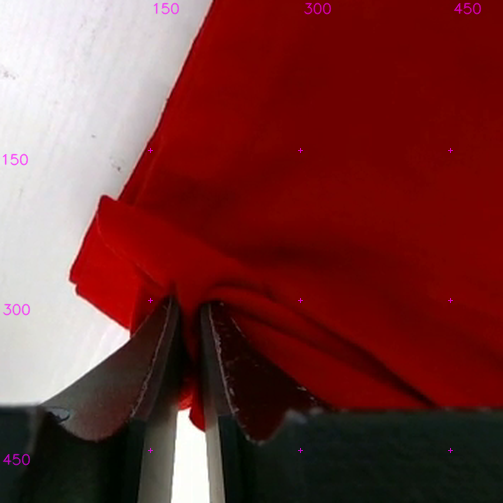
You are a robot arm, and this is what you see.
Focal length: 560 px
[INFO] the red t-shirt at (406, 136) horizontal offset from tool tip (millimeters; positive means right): 57
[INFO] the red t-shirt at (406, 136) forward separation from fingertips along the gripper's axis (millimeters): 24
